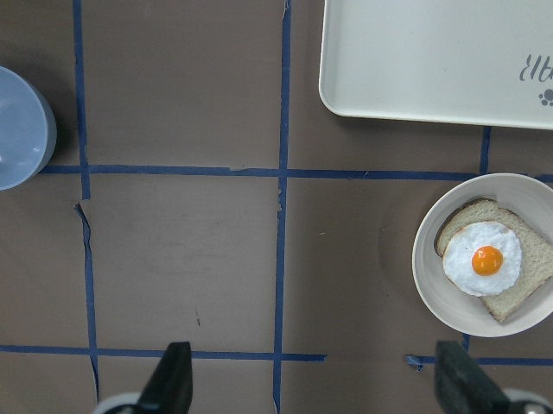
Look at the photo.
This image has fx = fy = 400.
<question>left or right to line up w/ the egg-bearing slice at [482, 254]?</question>
<answer>To line up with the egg-bearing slice at [482, 254], the gripper must shift right.</answer>
<question>gripper has to go right for the bread at [537, 269]? Reply YES or NO.</question>
<answer>YES</answer>
<question>Shift needed to aim at the round off-white plate at [523, 194], excluding any forward motion in mm?</question>
<answer>The lateral and vertical move bringing the gripper in line with the round off-white plate at [523, 194] is 273 millimetres to the right and 39 millimetres up.</answer>
<question>Determine if the end effector, advanced 120 millimetres along its pointing direction, would still be short of the egg-bearing slice at [482, 254]. Reply YES or NO.</question>
<answer>YES</answer>
